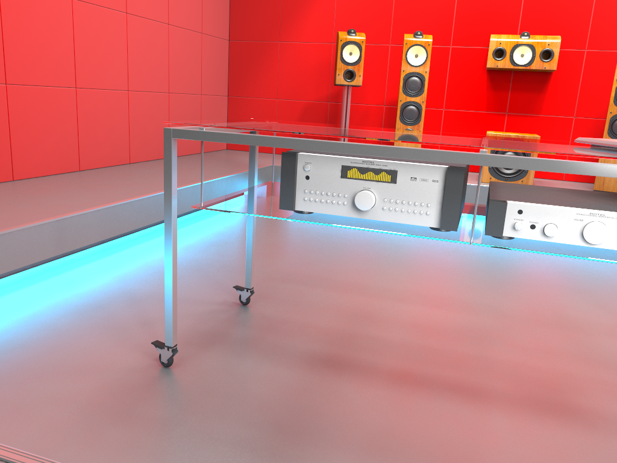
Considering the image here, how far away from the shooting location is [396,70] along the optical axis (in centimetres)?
452

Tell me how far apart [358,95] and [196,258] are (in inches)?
106

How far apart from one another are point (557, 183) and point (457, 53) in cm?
131

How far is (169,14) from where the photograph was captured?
13.1 ft

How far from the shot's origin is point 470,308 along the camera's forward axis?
2.11 meters

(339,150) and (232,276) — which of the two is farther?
(232,276)

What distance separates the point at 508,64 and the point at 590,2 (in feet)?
2.42

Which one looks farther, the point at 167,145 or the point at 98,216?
the point at 98,216

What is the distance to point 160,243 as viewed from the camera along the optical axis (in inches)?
108

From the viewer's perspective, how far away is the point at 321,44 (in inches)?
184

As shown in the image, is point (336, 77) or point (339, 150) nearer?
point (339, 150)

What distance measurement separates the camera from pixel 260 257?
2619 millimetres

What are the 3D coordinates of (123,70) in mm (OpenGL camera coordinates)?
(-1243, 1085, -3597)

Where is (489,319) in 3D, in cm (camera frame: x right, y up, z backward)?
(68, -33, -202)

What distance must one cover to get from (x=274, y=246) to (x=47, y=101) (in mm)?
1534

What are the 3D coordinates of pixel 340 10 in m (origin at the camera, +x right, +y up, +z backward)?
(0.28, 1.89, -4.56)

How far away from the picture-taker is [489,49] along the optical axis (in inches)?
160

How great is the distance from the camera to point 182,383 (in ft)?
4.75

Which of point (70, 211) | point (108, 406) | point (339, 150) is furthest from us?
point (70, 211)

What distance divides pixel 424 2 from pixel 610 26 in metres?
1.40

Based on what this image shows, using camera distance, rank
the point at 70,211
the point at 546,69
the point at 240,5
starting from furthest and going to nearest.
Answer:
1. the point at 240,5
2. the point at 546,69
3. the point at 70,211

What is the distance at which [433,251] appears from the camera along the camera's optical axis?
9.56 ft

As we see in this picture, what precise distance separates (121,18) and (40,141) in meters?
1.06
